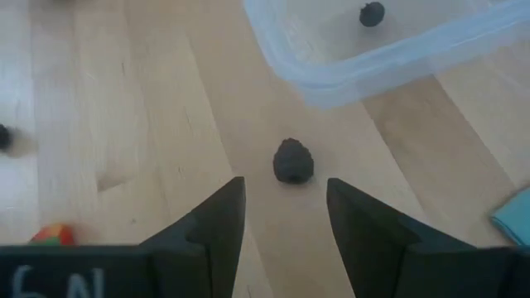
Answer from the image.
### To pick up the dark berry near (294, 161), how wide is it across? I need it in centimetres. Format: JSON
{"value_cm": 2.3}

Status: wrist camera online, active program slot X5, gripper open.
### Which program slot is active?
X5

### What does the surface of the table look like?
It is pale wood with visible grain and seams between planks of slightly different shades.

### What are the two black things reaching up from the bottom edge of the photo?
The gripper's fingers

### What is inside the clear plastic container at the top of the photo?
A small dark, roundish object

